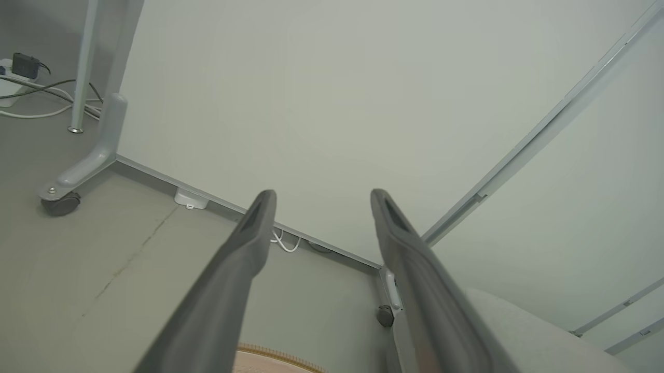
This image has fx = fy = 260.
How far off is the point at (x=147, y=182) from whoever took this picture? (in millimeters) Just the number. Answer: 757
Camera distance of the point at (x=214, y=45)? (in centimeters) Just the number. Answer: 56.1
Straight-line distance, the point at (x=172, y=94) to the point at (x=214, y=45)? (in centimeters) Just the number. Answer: 16.3
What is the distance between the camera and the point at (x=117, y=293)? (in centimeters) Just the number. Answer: 49.9
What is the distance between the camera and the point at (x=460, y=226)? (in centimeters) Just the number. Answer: 88.1
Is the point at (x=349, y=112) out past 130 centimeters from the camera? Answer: Nope.
